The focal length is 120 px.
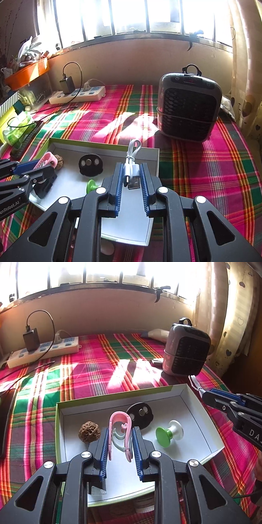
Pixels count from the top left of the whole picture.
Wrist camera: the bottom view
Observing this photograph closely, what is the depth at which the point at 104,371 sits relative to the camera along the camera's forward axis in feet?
0.912

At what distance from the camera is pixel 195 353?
0.829 feet

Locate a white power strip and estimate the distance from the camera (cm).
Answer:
(42,351), 27.9 cm

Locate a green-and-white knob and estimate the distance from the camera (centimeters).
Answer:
(169, 433), 16.1 centimeters

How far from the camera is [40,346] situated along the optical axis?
0.986ft

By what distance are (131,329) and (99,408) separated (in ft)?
1.411

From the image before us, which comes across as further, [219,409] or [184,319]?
[184,319]

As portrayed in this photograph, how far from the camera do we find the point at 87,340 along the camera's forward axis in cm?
39.4

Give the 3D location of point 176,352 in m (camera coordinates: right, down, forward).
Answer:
(0.100, -0.089, 0.252)

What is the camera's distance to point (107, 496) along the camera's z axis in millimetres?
114

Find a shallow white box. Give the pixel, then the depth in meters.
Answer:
(191, 403), 0.228 meters

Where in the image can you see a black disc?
(140, 416)

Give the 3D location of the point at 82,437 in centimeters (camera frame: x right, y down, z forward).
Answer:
(-6.3, 5.8, 14.6)

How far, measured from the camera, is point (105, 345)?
0.378 meters

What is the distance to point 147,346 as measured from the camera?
0.418 meters

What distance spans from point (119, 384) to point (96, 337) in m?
0.263

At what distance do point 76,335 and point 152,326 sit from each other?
0.338 meters

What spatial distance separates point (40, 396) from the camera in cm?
20.2

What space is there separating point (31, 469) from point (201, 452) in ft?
0.904

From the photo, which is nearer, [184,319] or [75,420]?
[75,420]

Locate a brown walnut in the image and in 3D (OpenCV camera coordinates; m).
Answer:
(88, 432), at (-0.054, 0.051, 0.149)

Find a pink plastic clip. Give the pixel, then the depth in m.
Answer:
(121, 419), 0.117 m

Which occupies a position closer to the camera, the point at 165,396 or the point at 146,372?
the point at 165,396
